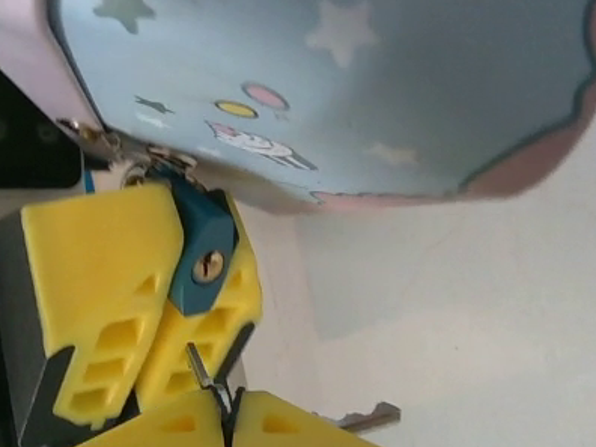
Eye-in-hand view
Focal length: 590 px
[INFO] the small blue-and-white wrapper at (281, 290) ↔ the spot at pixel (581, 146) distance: no small blue-and-white wrapper visible
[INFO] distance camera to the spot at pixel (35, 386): 12.4 cm
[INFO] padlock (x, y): (199, 258)
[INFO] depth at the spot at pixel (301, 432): 7.8 cm
